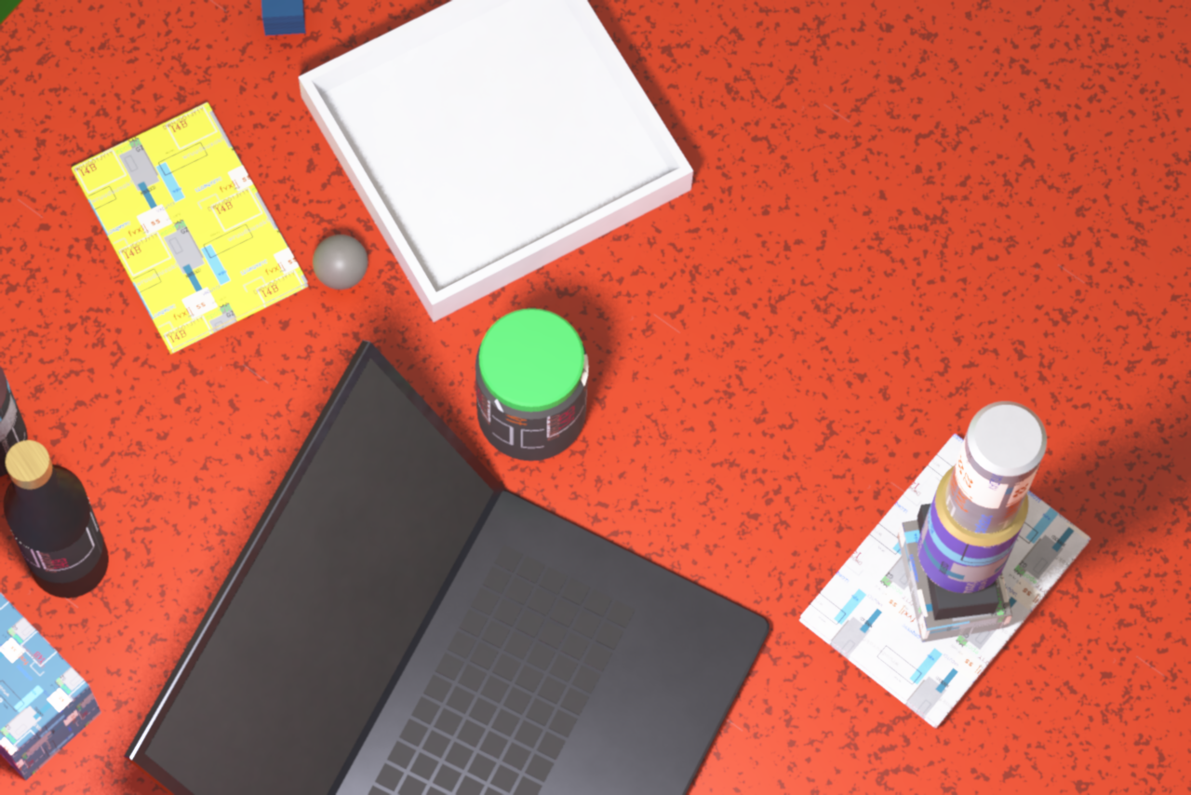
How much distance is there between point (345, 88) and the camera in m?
2.702

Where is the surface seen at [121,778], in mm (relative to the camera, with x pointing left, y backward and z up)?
(351, -2509, -282)

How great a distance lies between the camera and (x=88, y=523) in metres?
2.455

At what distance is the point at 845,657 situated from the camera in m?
2.552

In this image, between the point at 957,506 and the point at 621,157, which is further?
the point at 621,157

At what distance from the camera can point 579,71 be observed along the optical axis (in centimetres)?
271.1

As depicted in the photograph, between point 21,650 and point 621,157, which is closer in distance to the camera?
point 21,650

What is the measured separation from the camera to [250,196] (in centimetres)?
266.1

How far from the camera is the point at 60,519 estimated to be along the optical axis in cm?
241.3

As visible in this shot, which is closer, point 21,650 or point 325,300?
point 21,650

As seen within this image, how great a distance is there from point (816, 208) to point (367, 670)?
0.523 meters

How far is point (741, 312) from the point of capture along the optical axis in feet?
8.682

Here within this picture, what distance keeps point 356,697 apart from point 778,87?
61.0cm

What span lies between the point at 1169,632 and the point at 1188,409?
0.596 ft

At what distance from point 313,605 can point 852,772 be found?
16.70 inches

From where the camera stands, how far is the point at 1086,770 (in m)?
2.526

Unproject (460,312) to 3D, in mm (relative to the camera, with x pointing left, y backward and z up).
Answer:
(105, -2641, 66)
